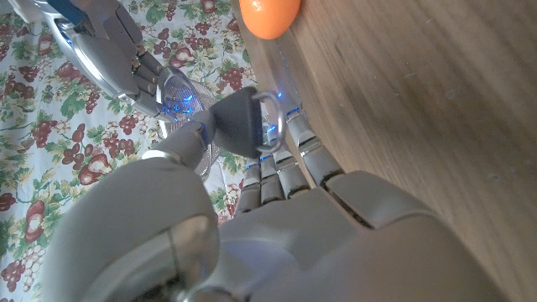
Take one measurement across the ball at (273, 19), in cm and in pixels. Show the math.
Physical span ≈ 6.1 cm
Edge pixels: (243, 19), (294, 19)
Span in the image = 294 - 243 = 51 px
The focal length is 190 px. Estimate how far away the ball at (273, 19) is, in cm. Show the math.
Distance from the camera = focal length * physical span / span in the image = 190 * 6.1 / 51 = 22.7 cm
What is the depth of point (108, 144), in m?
0.559
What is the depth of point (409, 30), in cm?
11.6
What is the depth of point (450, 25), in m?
0.097
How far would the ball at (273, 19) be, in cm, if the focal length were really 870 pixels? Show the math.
Distance from the camera = focal length * physical span / span in the image = 870 * 6.1 / 51 = 104.1 cm
